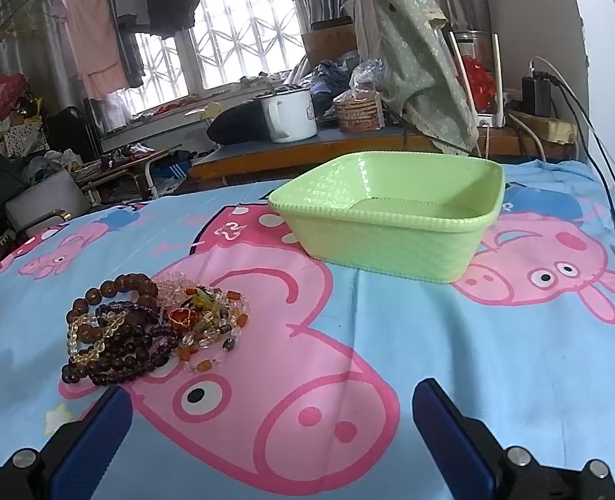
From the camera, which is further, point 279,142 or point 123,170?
point 123,170

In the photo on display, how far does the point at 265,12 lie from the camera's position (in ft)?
5.511

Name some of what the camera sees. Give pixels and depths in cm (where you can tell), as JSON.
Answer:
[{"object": "small woven basket", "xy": [358, 109], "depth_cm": 52.5}, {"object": "bracelets", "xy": [151, 327]}, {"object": "white enamel mug", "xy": [292, 114], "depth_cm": 52.4}]

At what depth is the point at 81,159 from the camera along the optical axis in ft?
6.145

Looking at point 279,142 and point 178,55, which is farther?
point 178,55

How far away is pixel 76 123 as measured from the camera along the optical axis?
1773 mm

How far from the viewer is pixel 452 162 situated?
30.4cm

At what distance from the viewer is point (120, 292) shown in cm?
27.0

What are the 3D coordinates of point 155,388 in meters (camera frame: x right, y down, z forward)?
(-0.088, 0.079, 0.170)

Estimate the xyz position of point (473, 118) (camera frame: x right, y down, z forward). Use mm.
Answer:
(242, -195, 424)

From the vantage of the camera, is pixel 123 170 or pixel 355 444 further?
pixel 123 170

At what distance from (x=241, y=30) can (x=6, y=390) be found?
2.170m

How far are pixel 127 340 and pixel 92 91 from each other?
6.065 ft

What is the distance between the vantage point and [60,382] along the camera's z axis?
0.587 ft

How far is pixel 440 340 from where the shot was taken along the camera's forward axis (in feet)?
0.562

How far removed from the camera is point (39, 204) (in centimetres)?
132.2

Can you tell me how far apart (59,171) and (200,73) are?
1.052 m

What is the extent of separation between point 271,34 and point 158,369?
2.101m
